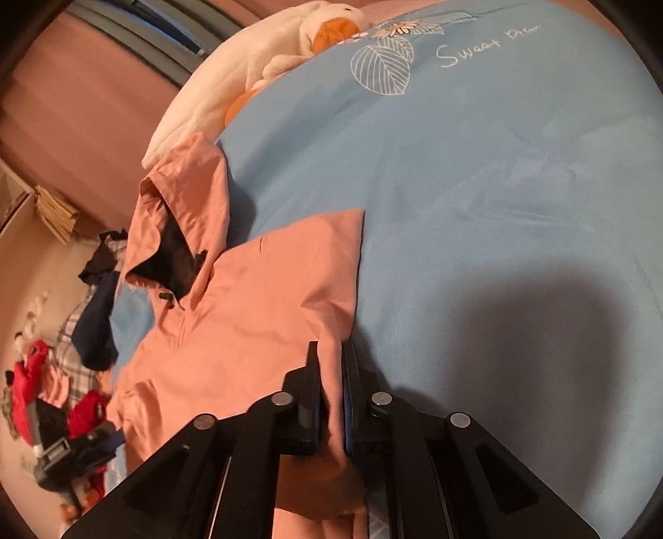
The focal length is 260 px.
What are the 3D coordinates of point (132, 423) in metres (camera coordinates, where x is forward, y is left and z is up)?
(0.193, 0.223, -0.155)

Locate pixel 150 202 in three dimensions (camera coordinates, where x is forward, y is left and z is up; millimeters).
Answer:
(279, 250, 115)

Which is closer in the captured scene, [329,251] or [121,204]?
[329,251]

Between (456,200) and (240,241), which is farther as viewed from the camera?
(240,241)

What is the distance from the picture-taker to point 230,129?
10.62 inches

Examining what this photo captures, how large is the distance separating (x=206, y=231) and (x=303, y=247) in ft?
0.524

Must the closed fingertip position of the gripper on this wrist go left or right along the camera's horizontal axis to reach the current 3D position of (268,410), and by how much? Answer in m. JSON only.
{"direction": "left", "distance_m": 0.020}

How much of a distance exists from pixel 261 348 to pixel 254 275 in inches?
2.23

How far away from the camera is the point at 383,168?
0.163m

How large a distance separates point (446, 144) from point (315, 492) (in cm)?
19.6

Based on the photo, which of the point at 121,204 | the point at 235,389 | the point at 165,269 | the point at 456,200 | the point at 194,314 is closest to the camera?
the point at 456,200

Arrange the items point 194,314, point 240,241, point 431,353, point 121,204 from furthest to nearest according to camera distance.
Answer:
point 121,204 > point 240,241 > point 194,314 > point 431,353

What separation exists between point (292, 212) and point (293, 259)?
7.7 centimetres

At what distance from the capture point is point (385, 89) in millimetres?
198

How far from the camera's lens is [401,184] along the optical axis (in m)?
0.145

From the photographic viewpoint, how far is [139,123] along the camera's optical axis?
2.495 ft

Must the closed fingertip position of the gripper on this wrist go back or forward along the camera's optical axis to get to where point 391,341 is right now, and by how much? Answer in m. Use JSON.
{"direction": "back", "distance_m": 0.022}

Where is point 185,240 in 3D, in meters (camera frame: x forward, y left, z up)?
(0.267, 0.172, 0.054)

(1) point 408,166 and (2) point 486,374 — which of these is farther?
(1) point 408,166

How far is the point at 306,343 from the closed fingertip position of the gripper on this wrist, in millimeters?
18

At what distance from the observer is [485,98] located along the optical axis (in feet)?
0.419

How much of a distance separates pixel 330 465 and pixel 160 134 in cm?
61.2

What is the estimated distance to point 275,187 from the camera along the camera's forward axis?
0.835ft

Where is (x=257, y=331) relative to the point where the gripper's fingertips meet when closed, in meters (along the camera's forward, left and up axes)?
(0.021, 0.046, 0.008)

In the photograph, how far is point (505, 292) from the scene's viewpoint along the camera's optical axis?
0.274 ft

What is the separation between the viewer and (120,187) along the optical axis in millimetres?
967

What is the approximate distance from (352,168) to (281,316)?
0.127 metres
